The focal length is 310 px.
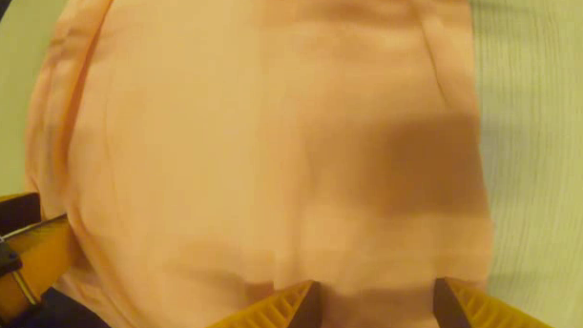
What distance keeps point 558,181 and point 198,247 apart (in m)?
0.172

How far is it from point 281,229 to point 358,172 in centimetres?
4.3

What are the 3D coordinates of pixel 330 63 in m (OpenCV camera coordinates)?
(0.014, -0.046, 0.117)

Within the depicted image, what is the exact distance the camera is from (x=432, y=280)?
116 millimetres

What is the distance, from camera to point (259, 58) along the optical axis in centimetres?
12.6

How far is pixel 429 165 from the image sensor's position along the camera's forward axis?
0.367 feet

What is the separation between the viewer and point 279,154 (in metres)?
0.126

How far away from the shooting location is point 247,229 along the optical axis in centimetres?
13.3

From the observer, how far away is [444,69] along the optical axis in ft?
0.350

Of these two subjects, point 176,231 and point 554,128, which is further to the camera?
point 176,231

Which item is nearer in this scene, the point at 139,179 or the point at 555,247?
the point at 555,247

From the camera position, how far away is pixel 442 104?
0.355ft

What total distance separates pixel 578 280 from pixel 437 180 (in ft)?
0.351

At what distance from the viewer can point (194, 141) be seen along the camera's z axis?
0.135 meters

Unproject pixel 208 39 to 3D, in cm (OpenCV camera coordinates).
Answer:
(-4.3, -6.5, 13.1)

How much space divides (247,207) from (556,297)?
0.537ft

